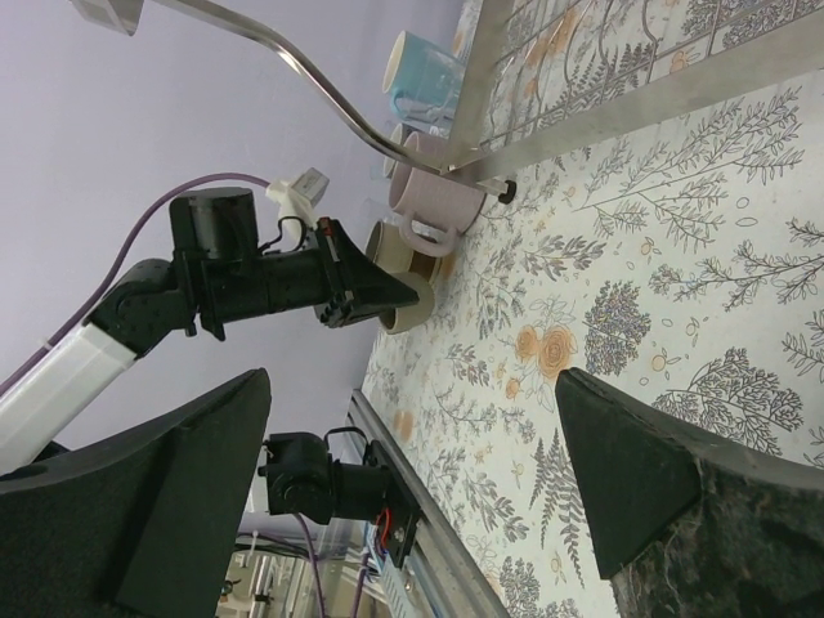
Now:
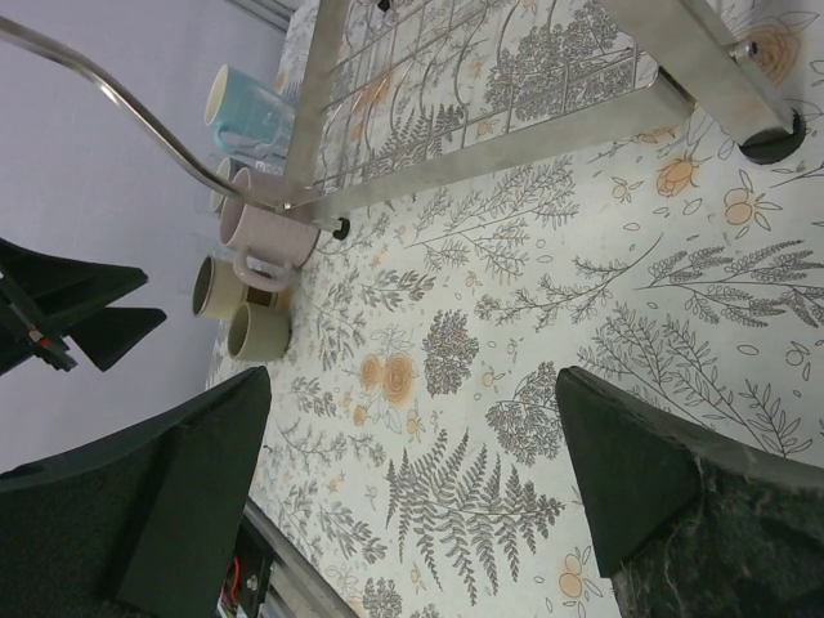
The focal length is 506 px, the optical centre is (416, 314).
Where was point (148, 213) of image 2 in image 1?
[331, 180]
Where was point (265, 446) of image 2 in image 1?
[421, 407]
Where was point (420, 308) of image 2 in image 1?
[585, 278]
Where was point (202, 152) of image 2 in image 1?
[381, 121]
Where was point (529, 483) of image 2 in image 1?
hidden
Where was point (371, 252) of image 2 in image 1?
[536, 217]
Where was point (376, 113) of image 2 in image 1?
[552, 65]
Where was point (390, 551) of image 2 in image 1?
[532, 534]
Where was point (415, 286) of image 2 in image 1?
[581, 253]
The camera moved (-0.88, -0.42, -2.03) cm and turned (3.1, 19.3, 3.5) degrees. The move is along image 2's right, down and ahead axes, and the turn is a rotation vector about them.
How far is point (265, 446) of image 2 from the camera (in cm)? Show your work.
Same point in image 1: (421, 407)
Lens distortion: small
With the camera's turn undone = (421, 407) rotated by (-3.1, -19.3, -3.5) degrees = (251, 447)
Parallax in x = 251 - 265 = -14 px
Pixels from centre = 251 - 416 = -165 px
Depth = (focal length · move right - pixels from centre · move ahead) / parallax = (506 · (-0.88) - (-165) · (-2.03)) / (-14) = (-445.28 - 334.95) / (-14) = -780.23 / (-14) = 55.7 cm
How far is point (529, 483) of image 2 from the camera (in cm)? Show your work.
Same point in image 1: hidden, so can't triangulate
Depth ≈ 28.0 cm
